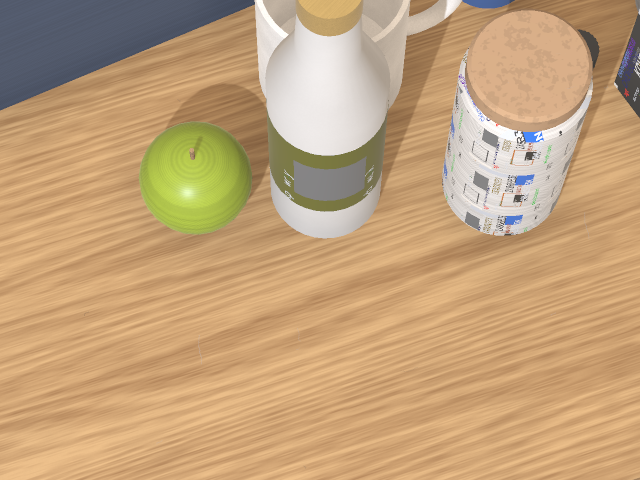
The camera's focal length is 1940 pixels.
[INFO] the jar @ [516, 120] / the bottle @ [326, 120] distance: 0.089 m
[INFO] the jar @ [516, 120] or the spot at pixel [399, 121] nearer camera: the jar @ [516, 120]
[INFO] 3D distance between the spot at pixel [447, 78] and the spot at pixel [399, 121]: 0.038 m
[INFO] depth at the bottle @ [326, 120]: 0.912 m
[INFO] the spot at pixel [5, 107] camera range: 1.074 m
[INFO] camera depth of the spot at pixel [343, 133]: 0.920 m
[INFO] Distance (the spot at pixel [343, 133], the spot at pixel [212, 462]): 0.198 m
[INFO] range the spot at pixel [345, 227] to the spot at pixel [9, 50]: 0.200 m
